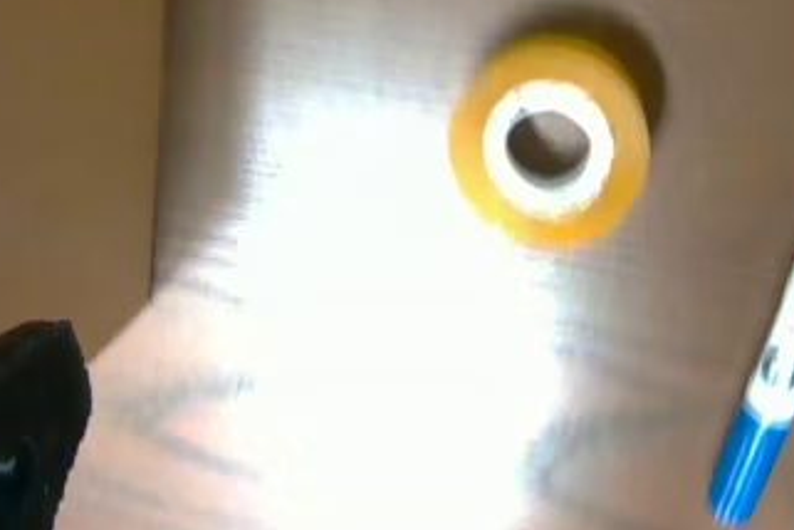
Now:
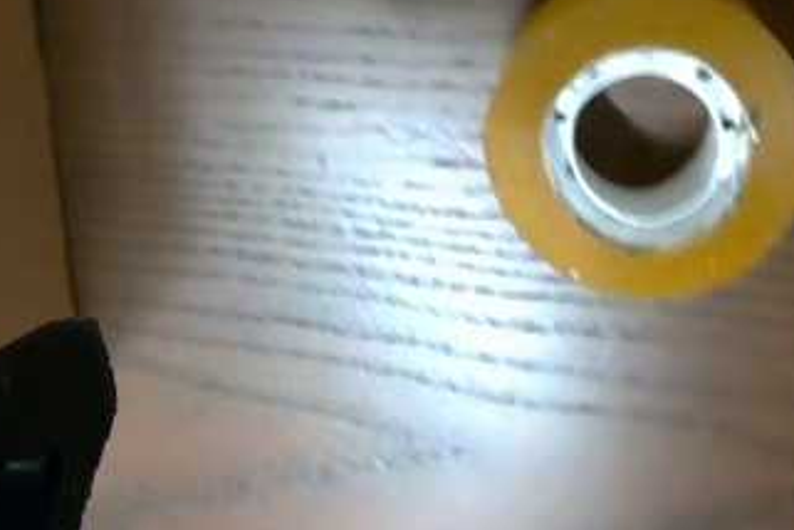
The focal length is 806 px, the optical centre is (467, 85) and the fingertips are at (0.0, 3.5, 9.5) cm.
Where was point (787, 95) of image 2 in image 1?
[634, 129]
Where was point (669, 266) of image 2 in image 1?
[556, 230]
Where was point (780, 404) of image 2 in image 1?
[630, 339]
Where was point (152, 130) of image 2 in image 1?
[229, 114]
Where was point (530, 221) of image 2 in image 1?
[471, 189]
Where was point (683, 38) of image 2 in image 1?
[576, 83]
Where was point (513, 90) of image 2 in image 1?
[469, 104]
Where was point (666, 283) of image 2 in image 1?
[553, 242]
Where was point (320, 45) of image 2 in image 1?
[349, 66]
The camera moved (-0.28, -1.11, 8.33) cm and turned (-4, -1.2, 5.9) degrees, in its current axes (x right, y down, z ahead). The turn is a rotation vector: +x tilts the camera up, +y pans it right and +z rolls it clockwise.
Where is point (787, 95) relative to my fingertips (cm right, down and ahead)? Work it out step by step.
Same point in image 1: (634, 129)
Lens distortion: small
Without the rotation = (634, 129) rotated by (4, 1.2, -5.9) degrees = (652, 55)
Shift in x = 652 - 787 = -135 px
Pixels from centre = 652 - 467 = 185 px
Depth = (focal length × move right - pixels from centre × move ahead) / shift = (806 × (-0.28) - 185 × 8.33) / (-135) = (-225.68 - 1541.05) / (-135) = -1766.73 / (-135) = 13.1 cm
Right of the camera = (x - centre x) × depth / focal length = (787 - 467) × 13.1 / 806 = 5.2 cm
Down from the camera = (y - centre y) × depth / focal length = (95 - 85) × 13.1 / 806 = 0.2 cm
From the fingertips = (right, down, depth) - fingertips = (5.2, 0.2, 13.1) - (0.0, 3.5, 9.5) = (5.2, -3.3, 3.6) cm
Would closing now pinch that exact spot? no
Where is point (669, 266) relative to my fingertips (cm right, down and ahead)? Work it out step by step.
Same point in image 1: (556, 230)
Lens distortion: small
Without the rotation = (556, 230) rotated by (4, 1.2, -5.9) degrees = (584, 162)
Shift in y = 162 - 266 = -104 px
Pixels from centre = 162 - 85 = 77 px
Depth = (focal length × move down - pixels from centre × move ahead) / shift = (806 × (-1.11) - 77 × 8.33) / (-104) = (-894.66 - 641.41) / (-104) = -1536.07 / (-104) = 14.8 cm
Right of the camera = (x - centre x) × depth / focal length = (669 - 467) × 14.8 / 806 = 3.7 cm
Down from the camera = (y - centre y) × depth / focal length = (266 - 85) × 14.8 / 806 = 3.3 cm
From the fingertips = (right, down, depth) - fingertips = (3.7, 3.3, 14.8) - (0.0, 3.5, 9.5) = (3.7, -0.2, 5.3) cm
Would closing now pinch that exact spot? no
